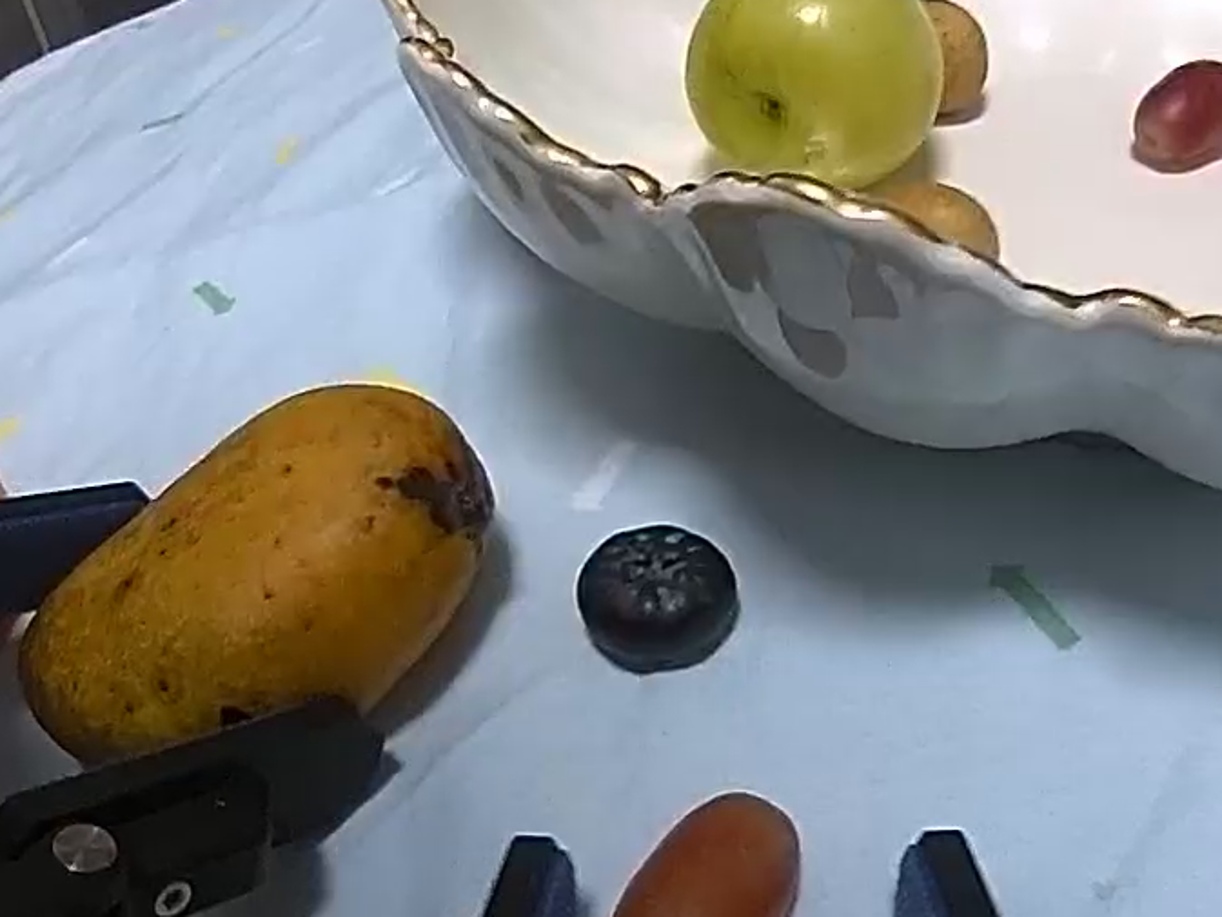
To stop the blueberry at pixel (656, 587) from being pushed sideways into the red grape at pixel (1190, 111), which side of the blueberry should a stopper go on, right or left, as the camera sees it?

Right

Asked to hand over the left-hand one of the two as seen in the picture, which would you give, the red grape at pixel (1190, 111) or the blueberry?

The blueberry

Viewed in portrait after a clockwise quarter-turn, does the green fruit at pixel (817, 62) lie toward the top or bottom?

Bottom

